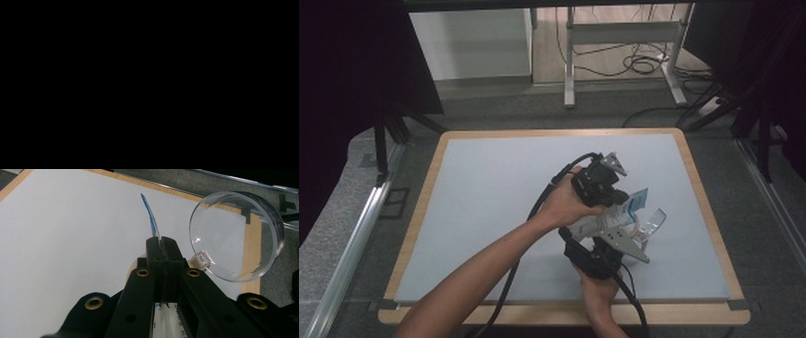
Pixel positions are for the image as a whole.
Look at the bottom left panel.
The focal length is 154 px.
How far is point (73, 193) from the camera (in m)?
0.34
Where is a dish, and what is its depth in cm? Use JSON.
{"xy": [235, 236], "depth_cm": 31.3}
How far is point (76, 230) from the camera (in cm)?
29.9
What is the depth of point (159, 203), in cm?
33.9
